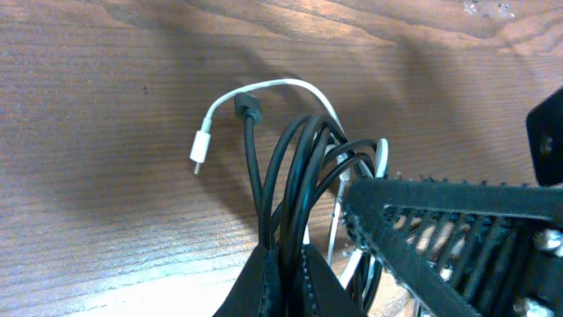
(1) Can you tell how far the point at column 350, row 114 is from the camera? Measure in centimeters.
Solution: 21.3 centimetres
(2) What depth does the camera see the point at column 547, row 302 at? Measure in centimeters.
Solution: 8.0 centimetres
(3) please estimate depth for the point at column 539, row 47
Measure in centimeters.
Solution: 32.6 centimetres
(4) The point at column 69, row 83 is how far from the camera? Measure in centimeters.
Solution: 14.6 centimetres
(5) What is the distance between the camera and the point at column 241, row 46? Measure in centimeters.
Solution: 18.5 centimetres
